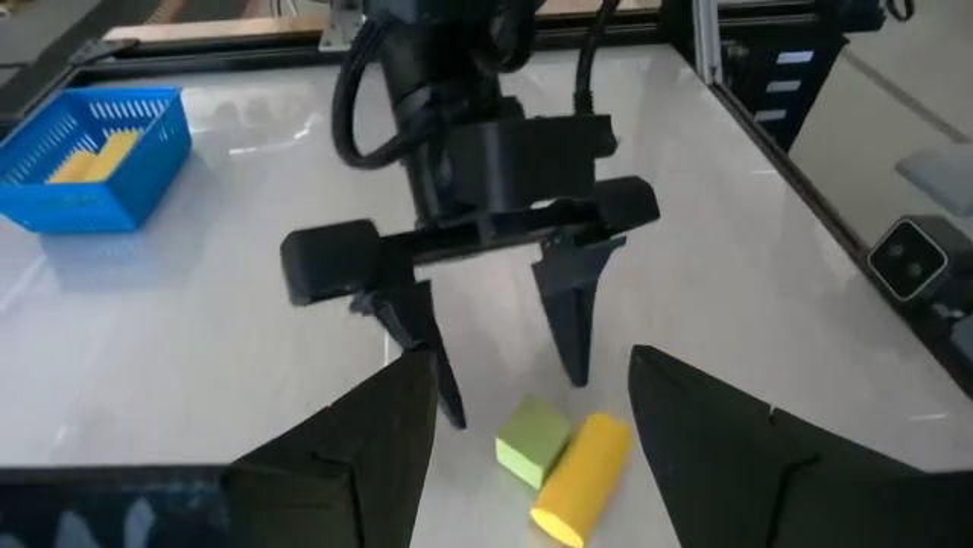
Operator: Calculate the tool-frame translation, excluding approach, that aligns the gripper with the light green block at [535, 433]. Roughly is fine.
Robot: Move 1cm to the right and 11cm down.
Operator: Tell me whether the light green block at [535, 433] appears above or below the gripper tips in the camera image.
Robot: In the camera image, the light green block at [535, 433] is below the gripper tips.
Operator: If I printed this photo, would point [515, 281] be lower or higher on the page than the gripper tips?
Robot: In the photo, point [515, 281] appears higher than the gripper tips.
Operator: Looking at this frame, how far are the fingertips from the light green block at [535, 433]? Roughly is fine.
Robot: That's about 16cm.
